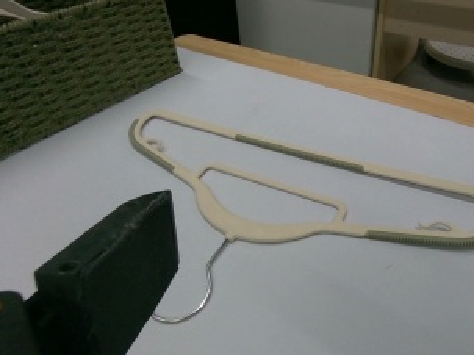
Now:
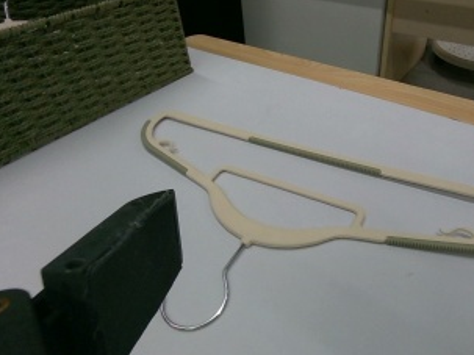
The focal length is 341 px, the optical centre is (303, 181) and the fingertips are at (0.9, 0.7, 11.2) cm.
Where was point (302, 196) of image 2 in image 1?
[287, 192]
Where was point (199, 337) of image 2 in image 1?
[183, 329]
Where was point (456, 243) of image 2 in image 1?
[434, 236]
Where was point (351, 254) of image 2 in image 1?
[333, 248]
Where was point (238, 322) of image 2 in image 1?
[222, 316]
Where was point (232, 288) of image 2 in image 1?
[215, 281]
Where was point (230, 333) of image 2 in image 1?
[215, 327]
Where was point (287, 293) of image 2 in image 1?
[269, 286]
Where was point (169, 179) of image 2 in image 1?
[157, 177]
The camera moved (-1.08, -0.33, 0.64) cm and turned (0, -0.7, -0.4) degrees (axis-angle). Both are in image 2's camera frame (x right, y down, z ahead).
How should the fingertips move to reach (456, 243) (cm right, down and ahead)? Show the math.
Match in image 1: (434, 236)
Lens distortion: small
Without the rotation = (434, 236) rotated by (0, 0.7, 0.4) degrees = (438, 237)
Parallax in x = 438 - 456 = -18 px
Pixels from centre = 438 - 303 = 135 px
Depth = (focal length · move right - pixels from centre · move ahead) / parallax = (341 · (-1.08) - 135 · 0.64) / (-18) = (-368.28 - 86.4) / (-18) = -454.68 / (-18) = 25.3 cm
Right of the camera = (x - centre x) · depth / focal length = (456 - 303) · 25.3 / 341 = 11.4 cm
Down from the camera = (y - centre y) · depth / focal length = (243 - 181) · 25.3 / 341 = 4.6 cm
From the fingertips = (right, down, depth) - fingertips = (11.4, 4.6, 25.3) - (0.9, 0.7, 11.2) = (10.5, 3.9, 14.1) cm
Between the fingers? no
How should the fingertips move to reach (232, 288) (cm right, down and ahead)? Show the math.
Match in image 1: (215, 281)
Lens distortion: small
Without the rotation = (215, 281) rotated by (0, 0.7, 0.4) degrees = (219, 280)
Parallax in x = 219 - 232 = -13 px
Pixels from centre = 219 - 303 = -84 px
Depth = (focal length · move right - pixels from centre · move ahead) / parallax = (341 · (-1.08) - (-84) · 0.64) / (-13) = (-368.28 - (-53.76)) / (-13) = -314.52 / (-13) = 24.2 cm
Right of the camera = (x - centre x) · depth / focal length = (232 - 303) · 24.2 / 341 = -5.0 cm
Down from the camera = (y - centre y) · depth / focal length = (288 - 181) · 24.2 / 341 = 7.6 cm
From the fingertips = (right, down, depth) - fingertips = (-5.0, 7.6, 24.2) - (0.9, 0.7, 11.2) = (-5.9, 6.9, 13.0) cm
Between the fingers? no
